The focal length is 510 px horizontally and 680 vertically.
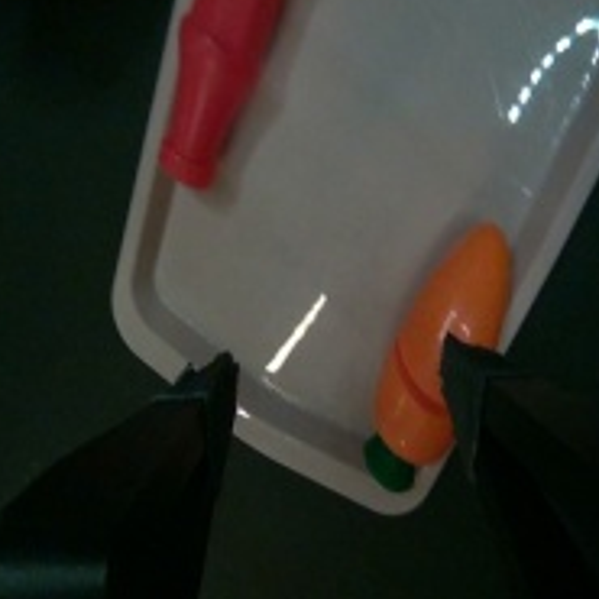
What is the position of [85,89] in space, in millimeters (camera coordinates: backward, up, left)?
(-210, 64, 87)

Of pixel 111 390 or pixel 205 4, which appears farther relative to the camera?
pixel 111 390

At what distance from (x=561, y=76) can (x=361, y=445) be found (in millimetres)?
133

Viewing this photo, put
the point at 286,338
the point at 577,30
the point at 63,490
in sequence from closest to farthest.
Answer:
the point at 63,490 < the point at 577,30 < the point at 286,338

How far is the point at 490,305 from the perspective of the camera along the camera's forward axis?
185 millimetres

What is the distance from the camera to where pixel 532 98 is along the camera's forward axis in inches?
7.03

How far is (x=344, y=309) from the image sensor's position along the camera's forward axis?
21.0 cm

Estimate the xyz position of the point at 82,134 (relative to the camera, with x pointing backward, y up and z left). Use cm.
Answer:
(-21.5, 5.2, 9.0)

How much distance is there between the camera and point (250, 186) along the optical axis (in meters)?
0.206

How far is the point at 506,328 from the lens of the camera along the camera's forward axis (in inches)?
7.71

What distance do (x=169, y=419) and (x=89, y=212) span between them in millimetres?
142

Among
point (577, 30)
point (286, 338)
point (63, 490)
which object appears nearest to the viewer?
point (63, 490)

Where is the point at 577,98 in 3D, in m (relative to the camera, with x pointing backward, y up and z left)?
(-0.175, 0.053, -0.098)

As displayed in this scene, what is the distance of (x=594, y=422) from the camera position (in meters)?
0.091

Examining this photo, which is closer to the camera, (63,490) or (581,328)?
(63,490)

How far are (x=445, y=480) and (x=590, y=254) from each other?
0.092 meters

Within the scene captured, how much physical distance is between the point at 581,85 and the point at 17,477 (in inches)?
11.46

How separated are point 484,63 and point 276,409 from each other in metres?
0.133

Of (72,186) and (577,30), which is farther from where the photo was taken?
(72,186)

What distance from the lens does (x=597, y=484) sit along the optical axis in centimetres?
7.6

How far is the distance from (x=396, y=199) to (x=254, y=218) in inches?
2.26

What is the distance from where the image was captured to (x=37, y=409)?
9.98 inches

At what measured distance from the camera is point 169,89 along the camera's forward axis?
195 millimetres
